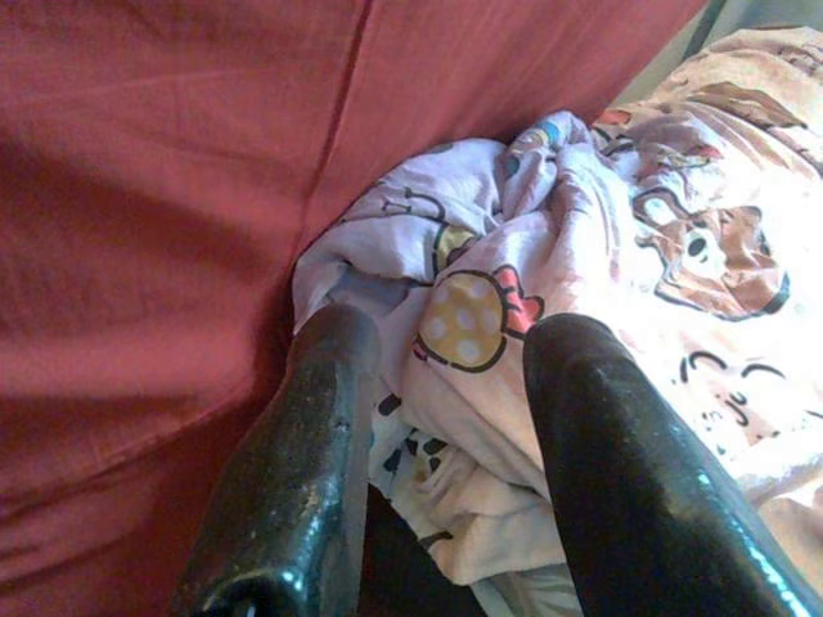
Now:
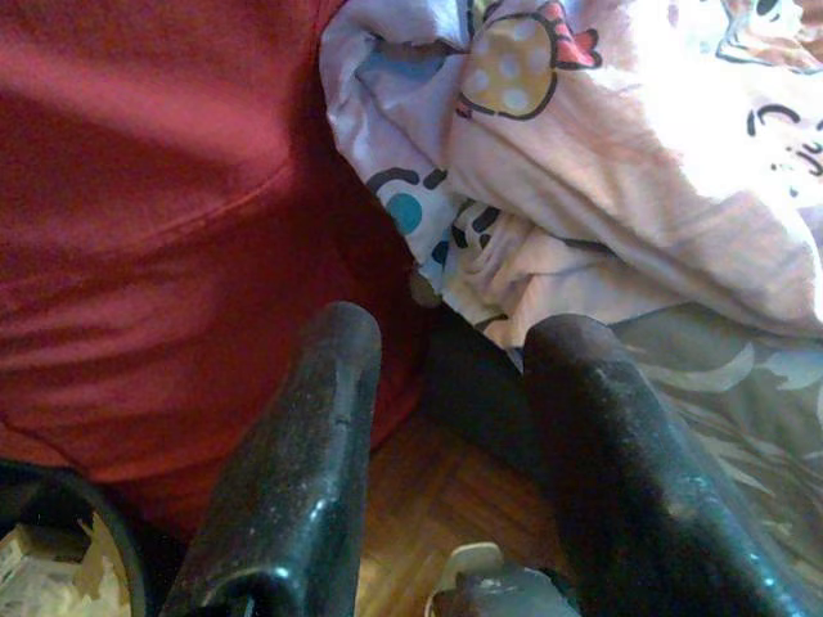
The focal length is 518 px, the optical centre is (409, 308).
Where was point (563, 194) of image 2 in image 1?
[507, 449]
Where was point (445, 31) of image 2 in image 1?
[411, 271]
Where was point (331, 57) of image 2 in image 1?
[304, 280]
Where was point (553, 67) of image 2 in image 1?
[503, 332]
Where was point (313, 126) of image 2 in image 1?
[279, 337]
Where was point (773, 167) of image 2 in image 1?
[704, 416]
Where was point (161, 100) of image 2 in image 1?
[128, 357]
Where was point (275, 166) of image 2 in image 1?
[236, 382]
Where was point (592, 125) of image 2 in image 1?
hidden
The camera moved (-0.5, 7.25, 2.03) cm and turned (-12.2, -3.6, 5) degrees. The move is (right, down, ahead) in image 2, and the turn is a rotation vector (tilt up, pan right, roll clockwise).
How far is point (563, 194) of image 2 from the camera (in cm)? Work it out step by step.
Match in image 1: (507, 449)
Lens distortion: small
With the camera's turn undone = (507, 449) rotated by (12.2, 3.6, -5) degrees = (544, 326)
Shift in y = 326 - 194 = 132 px
Pixels from centre = 326 - 308 = 18 px
Depth = (focal length * move down - pixels from centre * move ahead) / shift = (518 * 7.25 - 18 * 2.03) / 132 = (3755.5 - 36.54) / 132 = 3718.96 / 132 = 28.2 cm
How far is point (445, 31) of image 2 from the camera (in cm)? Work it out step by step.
Match in image 1: (411, 271)
Lens distortion: small
With the camera's turn undone = (411, 271) rotated by (12.2, 3.6, -5) degrees = (436, 155)
Shift in y = 155 - 31 = 124 px
Pixels from centre = 155 - 308 = -153 px
Depth = (focal length * move down - pixels from centre * move ahead) / shift = (518 * 7.25 - (-153) * 2.03) / 124 = (3755.5 - (-310.59)) / 124 = 4066.09 / 124 = 32.8 cm
